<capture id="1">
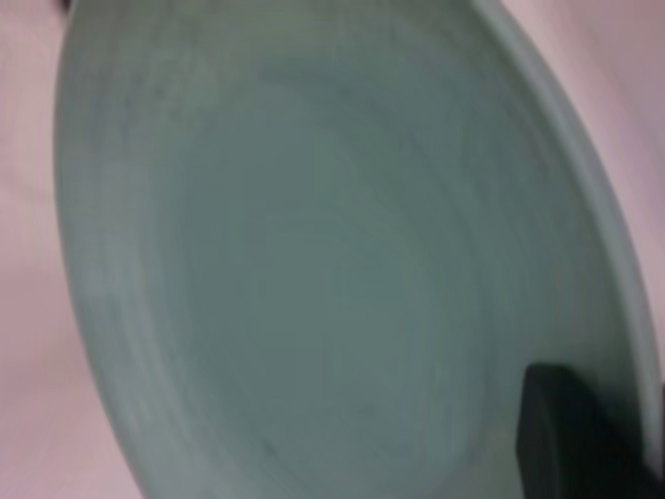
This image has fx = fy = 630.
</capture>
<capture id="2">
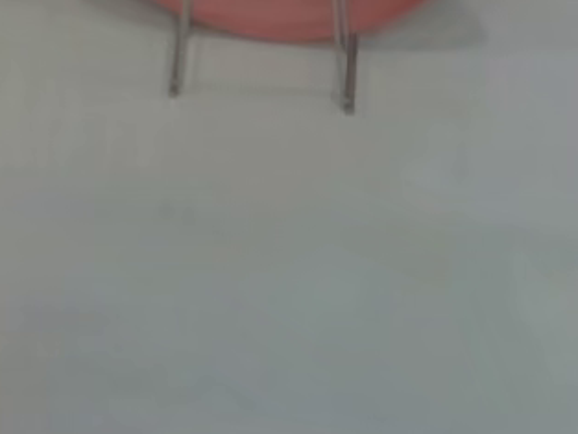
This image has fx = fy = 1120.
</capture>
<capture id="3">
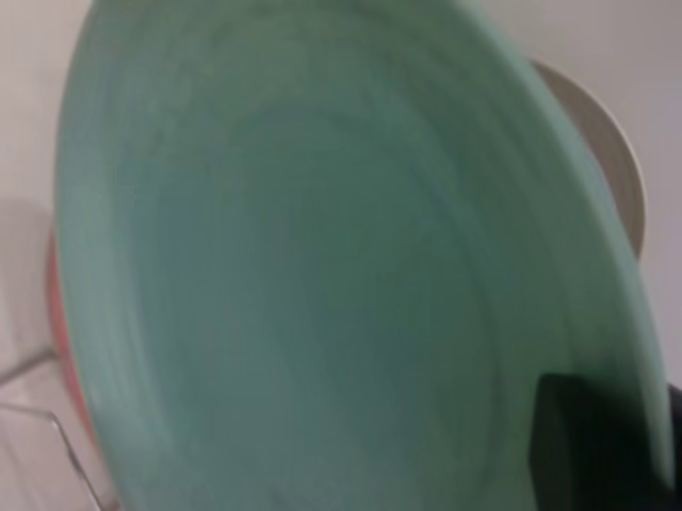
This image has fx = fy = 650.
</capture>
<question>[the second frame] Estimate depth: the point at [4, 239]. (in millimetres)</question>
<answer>It's 495 millimetres away.</answer>
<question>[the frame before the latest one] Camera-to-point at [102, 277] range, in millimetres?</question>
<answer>It's 485 millimetres away.</answer>
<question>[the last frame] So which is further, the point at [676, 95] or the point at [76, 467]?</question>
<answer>The point at [676, 95] is further.</answer>
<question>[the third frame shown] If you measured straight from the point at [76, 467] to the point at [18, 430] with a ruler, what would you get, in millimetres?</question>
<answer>~34 millimetres</answer>
